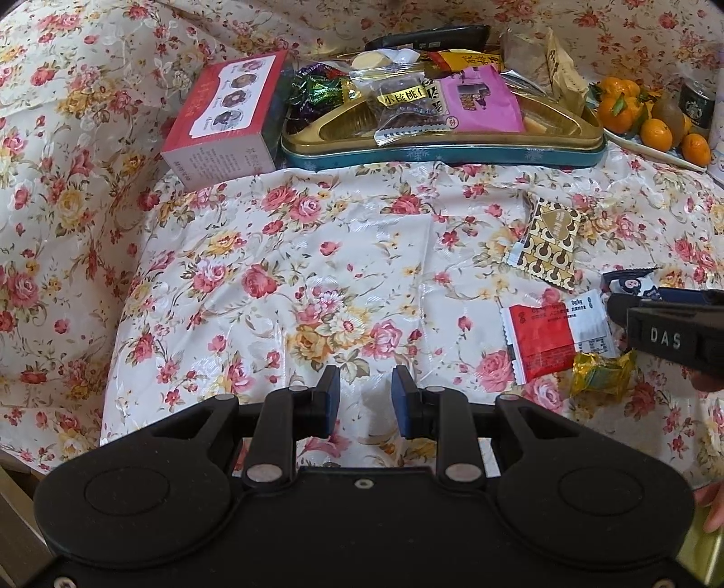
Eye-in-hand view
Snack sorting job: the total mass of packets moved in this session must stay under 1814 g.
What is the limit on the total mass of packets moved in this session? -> The total mass must stay under 1814 g.
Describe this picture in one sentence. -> A black two-fingered gripper faces a surface covered in flowery cloth, with wrapped snacks, a tray of packets, a box and some fruit on it.
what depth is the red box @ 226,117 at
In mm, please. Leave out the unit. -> 235
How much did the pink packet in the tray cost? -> The photo can't tell us what the pink packet cost.
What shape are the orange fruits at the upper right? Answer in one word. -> Round
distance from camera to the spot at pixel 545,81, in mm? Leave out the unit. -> 244
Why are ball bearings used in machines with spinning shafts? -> They reduce friction so the shaft can turn smoothly while being supported.
